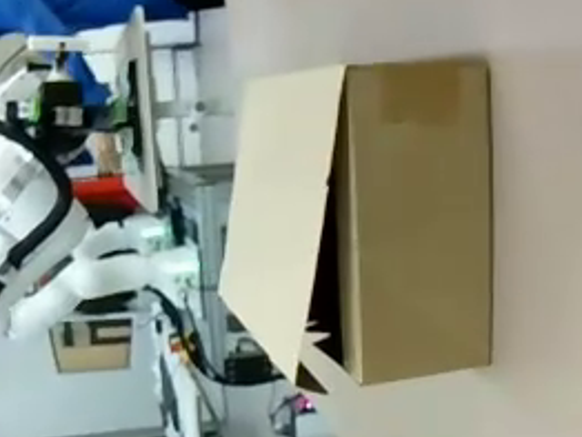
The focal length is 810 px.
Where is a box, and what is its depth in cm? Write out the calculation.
Pixel: (360, 211)
Opposite edges: (355, 65), (355, 378)
Apparent size = 378 - 65 = 313 px
Real size: about 17.6 cm
Depth = focal length * real size / apparent size = 810 * 17.6 / 313 = 45.5 cm
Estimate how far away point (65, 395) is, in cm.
582.4
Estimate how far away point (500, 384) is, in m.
0.465
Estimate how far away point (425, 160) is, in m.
0.436
